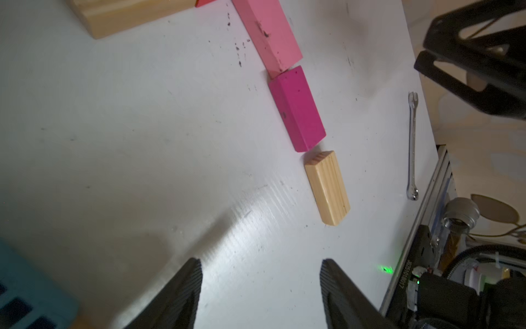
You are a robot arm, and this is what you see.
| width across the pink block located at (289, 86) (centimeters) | 3 |
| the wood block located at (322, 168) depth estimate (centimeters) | 16 |
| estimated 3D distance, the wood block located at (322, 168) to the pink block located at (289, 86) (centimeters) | 7 |
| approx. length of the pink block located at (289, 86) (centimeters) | 6 |
